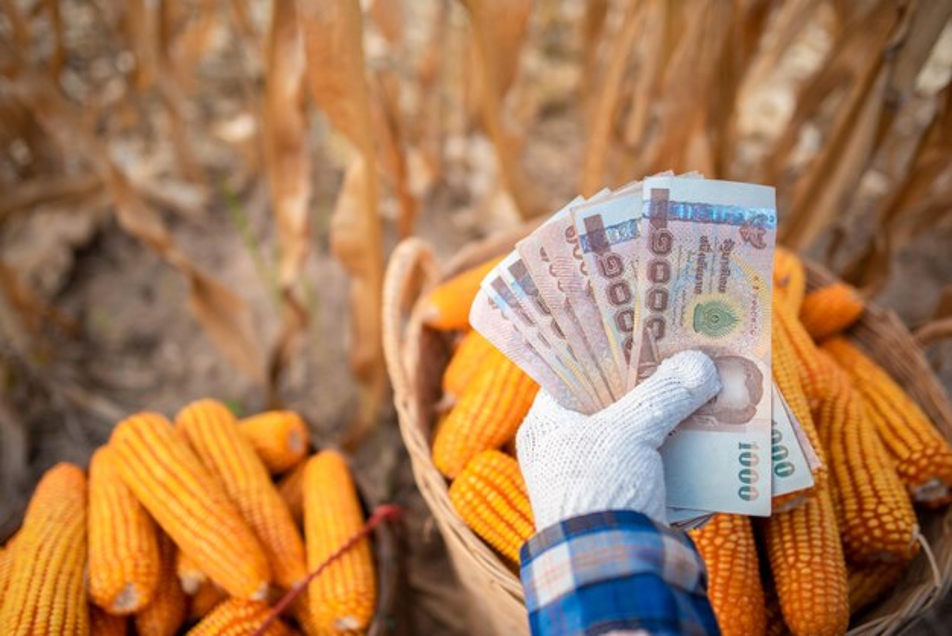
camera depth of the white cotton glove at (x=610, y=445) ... 47 centimetres
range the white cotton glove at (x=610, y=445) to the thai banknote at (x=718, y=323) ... 10 centimetres
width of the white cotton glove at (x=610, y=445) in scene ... 9 centimetres
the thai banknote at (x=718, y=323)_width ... 7 centimetres
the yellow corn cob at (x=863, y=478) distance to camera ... 58 centimetres
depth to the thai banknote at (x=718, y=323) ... 51 centimetres
